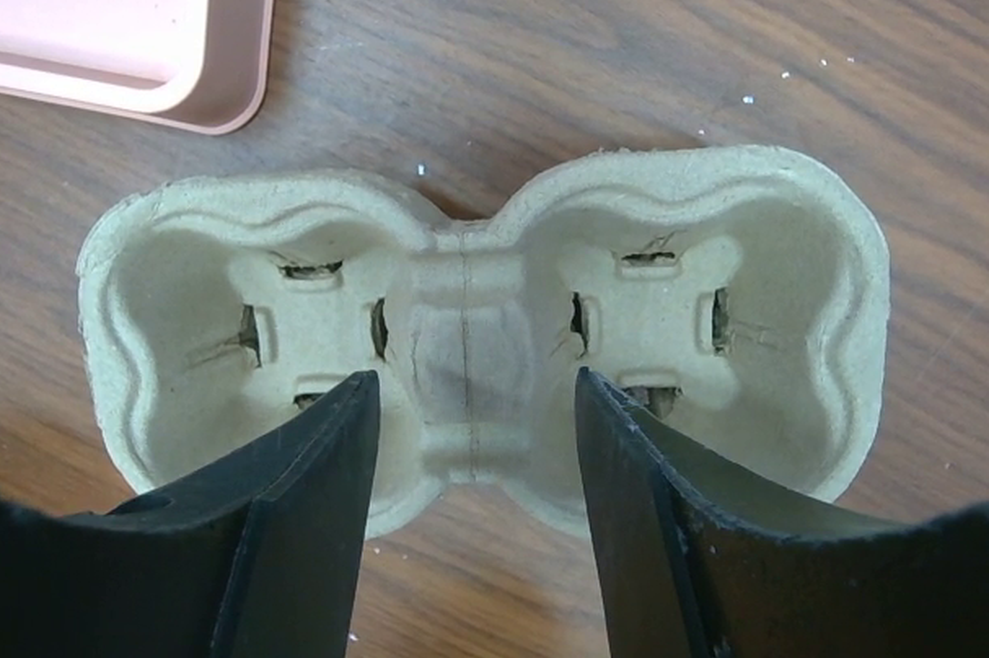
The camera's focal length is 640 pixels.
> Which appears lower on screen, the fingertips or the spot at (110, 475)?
the spot at (110, 475)
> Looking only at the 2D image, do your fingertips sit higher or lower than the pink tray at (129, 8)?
lower
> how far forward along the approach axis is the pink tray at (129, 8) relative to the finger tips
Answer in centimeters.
13.0
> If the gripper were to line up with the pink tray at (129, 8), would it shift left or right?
left
